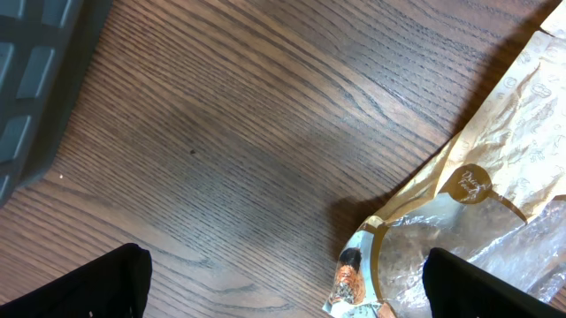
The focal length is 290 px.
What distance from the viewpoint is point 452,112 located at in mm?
175

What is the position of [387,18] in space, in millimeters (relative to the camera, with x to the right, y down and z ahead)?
(60, -82, 165)

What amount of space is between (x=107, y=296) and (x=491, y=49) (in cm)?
21.6

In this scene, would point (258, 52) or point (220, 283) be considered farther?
point (220, 283)

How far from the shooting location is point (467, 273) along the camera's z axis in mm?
75

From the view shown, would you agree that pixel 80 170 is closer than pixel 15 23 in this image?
No

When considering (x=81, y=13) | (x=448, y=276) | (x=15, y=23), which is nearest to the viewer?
(x=448, y=276)

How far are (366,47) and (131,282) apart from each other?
16.4 centimetres

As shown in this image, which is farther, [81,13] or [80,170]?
[80,170]

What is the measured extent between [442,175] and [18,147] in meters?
0.24

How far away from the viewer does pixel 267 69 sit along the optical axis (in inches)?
6.93

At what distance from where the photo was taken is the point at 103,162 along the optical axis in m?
0.20

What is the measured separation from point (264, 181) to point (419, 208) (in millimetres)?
103

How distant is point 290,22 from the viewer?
16.9 cm

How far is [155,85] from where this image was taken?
0.598 feet

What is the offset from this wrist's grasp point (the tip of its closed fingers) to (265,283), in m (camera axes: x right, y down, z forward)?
(-0.013, 0.057, 0.115)

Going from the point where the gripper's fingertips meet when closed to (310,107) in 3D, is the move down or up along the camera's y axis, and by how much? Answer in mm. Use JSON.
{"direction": "up", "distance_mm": 66}

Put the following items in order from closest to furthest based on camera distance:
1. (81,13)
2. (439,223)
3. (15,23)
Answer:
1. (15,23)
2. (81,13)
3. (439,223)

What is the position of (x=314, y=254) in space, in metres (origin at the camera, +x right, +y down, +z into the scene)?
(0.021, 0.067, 0.202)

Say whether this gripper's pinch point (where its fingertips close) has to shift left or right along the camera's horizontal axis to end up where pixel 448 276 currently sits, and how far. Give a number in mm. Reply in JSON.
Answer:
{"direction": "right", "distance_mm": 48}

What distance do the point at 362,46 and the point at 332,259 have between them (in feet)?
0.47

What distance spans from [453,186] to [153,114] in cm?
19.8

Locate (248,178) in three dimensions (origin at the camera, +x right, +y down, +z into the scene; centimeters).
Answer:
(-2.4, 1.3, 19.3)

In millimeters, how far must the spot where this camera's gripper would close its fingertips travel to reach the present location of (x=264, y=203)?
102

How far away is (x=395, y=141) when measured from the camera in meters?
0.18

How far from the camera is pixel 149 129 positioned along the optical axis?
0.622 ft

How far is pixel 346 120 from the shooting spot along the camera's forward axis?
0.18 m
